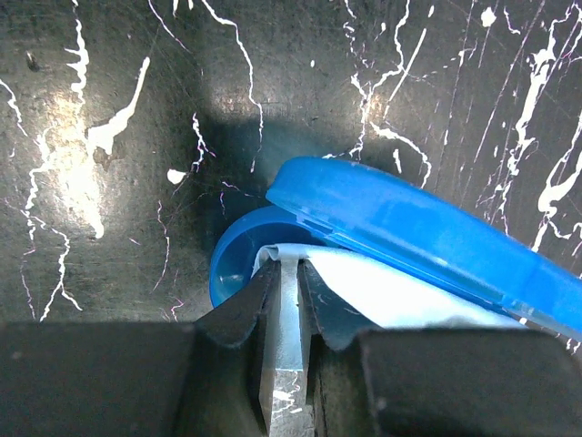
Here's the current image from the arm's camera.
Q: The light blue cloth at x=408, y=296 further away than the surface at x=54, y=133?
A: yes
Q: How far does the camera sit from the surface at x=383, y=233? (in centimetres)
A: ~11.0 cm
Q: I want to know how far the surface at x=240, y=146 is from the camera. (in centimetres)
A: ~13.1 cm
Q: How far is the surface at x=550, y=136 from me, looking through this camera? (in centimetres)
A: ~17.0 cm
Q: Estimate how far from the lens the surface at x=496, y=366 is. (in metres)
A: ~0.031 m
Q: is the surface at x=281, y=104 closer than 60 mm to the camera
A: no
